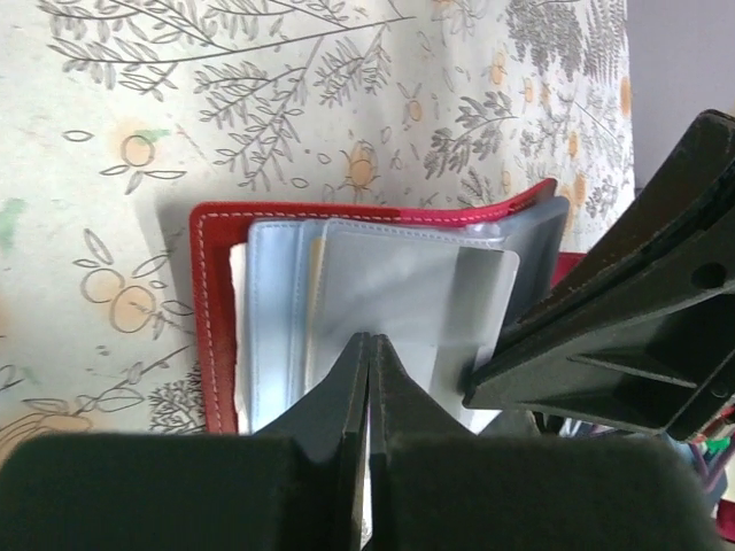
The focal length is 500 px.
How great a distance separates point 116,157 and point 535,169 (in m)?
0.28

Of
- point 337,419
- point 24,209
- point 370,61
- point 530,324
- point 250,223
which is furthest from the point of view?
point 370,61

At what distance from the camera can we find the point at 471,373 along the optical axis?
159 millimetres

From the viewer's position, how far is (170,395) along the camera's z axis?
14.2 cm

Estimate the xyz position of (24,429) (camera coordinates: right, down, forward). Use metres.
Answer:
(-0.080, 0.036, 0.115)

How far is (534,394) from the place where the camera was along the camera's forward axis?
0.533 feet

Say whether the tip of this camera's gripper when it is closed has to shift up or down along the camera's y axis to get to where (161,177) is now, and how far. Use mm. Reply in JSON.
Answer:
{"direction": "up", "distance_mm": 47}

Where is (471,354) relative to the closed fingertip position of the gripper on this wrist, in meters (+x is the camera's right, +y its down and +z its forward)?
(0.032, 0.005, 0.007)

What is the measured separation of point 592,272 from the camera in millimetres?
159

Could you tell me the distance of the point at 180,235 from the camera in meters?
0.14

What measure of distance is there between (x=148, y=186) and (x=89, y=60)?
0.107 feet

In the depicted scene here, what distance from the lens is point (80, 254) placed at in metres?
0.12

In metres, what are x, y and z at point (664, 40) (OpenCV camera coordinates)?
(0.328, -0.259, 0.534)

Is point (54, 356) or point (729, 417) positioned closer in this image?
point (54, 356)

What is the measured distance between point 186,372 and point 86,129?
0.231 feet

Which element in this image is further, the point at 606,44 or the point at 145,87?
the point at 606,44

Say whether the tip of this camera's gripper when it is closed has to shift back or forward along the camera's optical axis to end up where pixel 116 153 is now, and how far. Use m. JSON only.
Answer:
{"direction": "back", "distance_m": 0.021}

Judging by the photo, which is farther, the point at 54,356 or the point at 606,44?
the point at 606,44

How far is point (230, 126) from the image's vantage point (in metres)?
0.15

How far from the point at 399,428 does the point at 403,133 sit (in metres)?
0.17

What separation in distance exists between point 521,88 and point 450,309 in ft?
0.72

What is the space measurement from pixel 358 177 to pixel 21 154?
0.379ft

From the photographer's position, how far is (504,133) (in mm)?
297

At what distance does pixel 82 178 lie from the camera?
12.2 cm

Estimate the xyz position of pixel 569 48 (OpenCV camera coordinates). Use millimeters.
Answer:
(156, -175, 377)

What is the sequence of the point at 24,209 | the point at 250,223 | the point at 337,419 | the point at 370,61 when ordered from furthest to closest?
the point at 370,61
the point at 250,223
the point at 24,209
the point at 337,419

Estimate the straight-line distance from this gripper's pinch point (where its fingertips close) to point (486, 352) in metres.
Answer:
0.04
